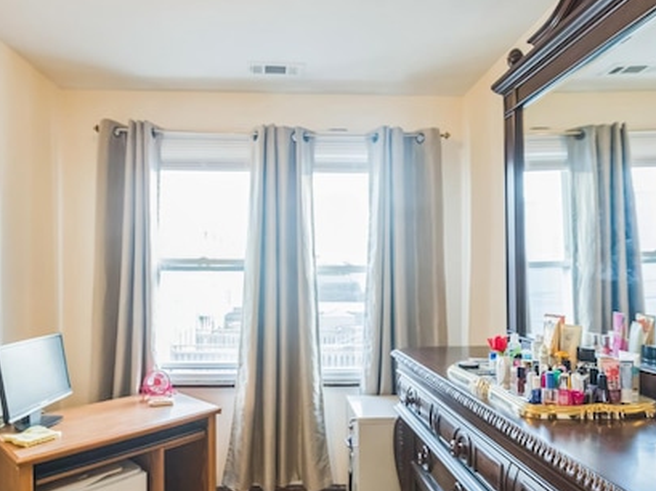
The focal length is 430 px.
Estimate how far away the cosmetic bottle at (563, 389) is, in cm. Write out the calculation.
Endpoints: (560, 373), (563, 405)
Physical span ≈ 7.7 cm
Span in the image = √((563 − 560)² + (405 − 373)²) = 32 px
Depth = focal length × physical span ÷ span in the image = 430 × 7.7 ÷ 32 = 103.5 cm
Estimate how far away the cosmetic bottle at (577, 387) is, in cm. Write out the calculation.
Endpoints: (577, 369), (578, 405)
Physical span ≈ 8.5 cm
Span in the image = √((578 − 577)² + (405 − 369)²) = 36 px
Depth = focal length × physical span ÷ span in the image = 430 × 8.5 ÷ 36 = 101.5 cm
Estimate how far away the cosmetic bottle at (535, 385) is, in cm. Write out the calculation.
Endpoints: (534, 371), (534, 404)
Physical span ≈ 8.0 cm
Span in the image = 404 − 371 = 33 px
Depth = focal length × physical span ÷ span in the image = 430 × 8.0 ÷ 33 = 104.2 cm
